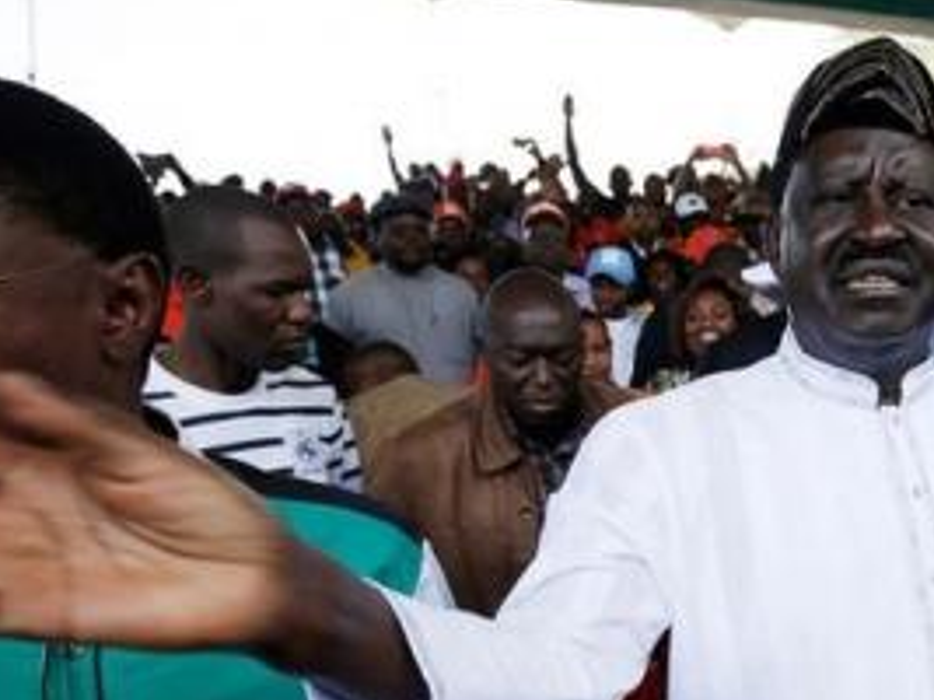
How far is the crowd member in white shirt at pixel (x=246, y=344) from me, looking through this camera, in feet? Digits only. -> 8.6
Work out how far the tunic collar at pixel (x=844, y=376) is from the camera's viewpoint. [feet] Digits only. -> 5.7
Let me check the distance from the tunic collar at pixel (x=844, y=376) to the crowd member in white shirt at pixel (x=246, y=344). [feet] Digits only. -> 3.9
